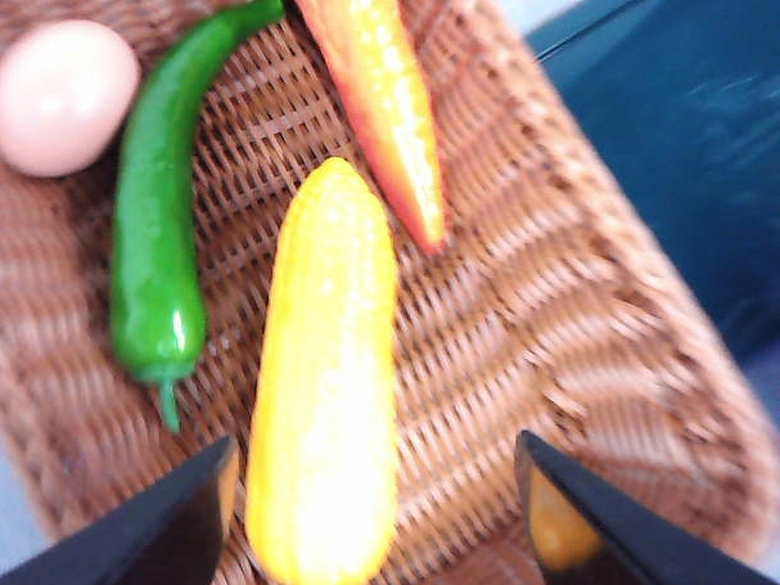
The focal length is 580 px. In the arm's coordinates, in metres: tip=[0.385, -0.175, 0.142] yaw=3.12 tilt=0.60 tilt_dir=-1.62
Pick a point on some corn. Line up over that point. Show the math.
Corn: pixel (324, 387)
Spot straight below the gripper: (379, 449)
Error right in the picture ≈ -0.016 m
Error up in the picture ≈ 0.019 m
Picture right, in the arm's axes = (cos(yaw), sin(yaw)) = (cos(3.12), sin(3.12)) = (-1.000, 0.022)
Picture up, in the arm's axes = (-sin(yaw), cos(yaw)) = (-0.022, -1.000)
Move = error right · picture right + error up · picture up = -0.016 · (-1.000, 0.022) + 0.019 · (-0.022, -1.000) = (0.016, -0.019) m
Goal = tip + move = (0.385, -0.175) + (0.016, -0.019) = (0.401, -0.194) m
Length of the move = √(0.016² + (-0.019)²) = 0.025 m
Lined up before moving (within 0.02 m)? 0.025 ≥ 0.02, so no
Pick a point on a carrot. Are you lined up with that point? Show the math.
Carrot: pixel (382, 104)
Spot straight below the gripper: (379, 449)
Error right in the picture ≈ 0.002 m
Error up in the picture ≈ 0.121 m
Picture right, in the arm's axes = (cos(yaw), sin(yaw)) = (cos(3.12), sin(3.12)) = (-1.000, 0.022)
Picture up, in the arm's axes = (-sin(yaw), cos(yaw)) = (-0.022, -1.000)
Move = error right · picture right + error up · picture up = 0.002 · (-1.000, 0.022) + 0.121 · (-0.022, -1.000) = (-0.005, -0.121) m
Goal = tip + move = (0.385, -0.175) + (-0.005, -0.121) = (0.380, -0.296) m
Length of the move = √((-0.005)² + (-0.121)²) = 0.121 m
Lined up (within 0.02 m)? 0.121 ≥ 0.02, so no
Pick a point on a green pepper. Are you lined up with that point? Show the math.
Green pepper: pixel (152, 246)
Spot straight below the gripper: (379, 449)
Error right in the picture ≈ -0.078 m
Error up in the picture ≈ 0.069 m
Picture right, in the arm's axes = (cos(yaw), sin(yaw)) = (cos(3.12), sin(3.12)) = (-1.000, 0.022)
Picture up, in the arm's axes = (-sin(yaw), cos(yaw)) = (-0.022, -1.000)
Move = error right · picture right + error up · picture up = -0.078 · (-1.000, 0.022) + 0.069 · (-0.022, -1.000) = (0.076, -0.071) m
Goal = tip + move = (0.385, -0.175) + (0.076, -0.071) = (0.461, -0.246) m
Length of the move = √(0.076² + (-0.071)²) = 0.104 m
Lined up (within 0.02 m)? 0.104 ≥ 0.02, so no
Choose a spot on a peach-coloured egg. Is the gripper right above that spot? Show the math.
Peach-coloured egg: pixel (59, 97)
Spot straight below the gripper: (379, 449)
Error right in the picture ≈ -0.109 m
Error up in the picture ≈ 0.120 m
Picture right, in the arm's axes = (cos(yaw), sin(yaw)) = (cos(3.12), sin(3.12)) = (-1.000, 0.022)
Picture up, in the arm's axes = (-sin(yaw), cos(yaw)) = (-0.022, -1.000)
Move = error right · picture right + error up · picture up = -0.109 · (-1.000, 0.022) + 0.120 · (-0.022, -1.000) = (0.106, -0.122) m
Goal = tip + move = (0.385, -0.175) + (0.106, -0.122) = (0.491, -0.297) m
Length of the move = √(0.106² + (-0.122)²) = 0.162 m
Lined up (within 0.02 m)? 0.162 ≥ 0.02, so no
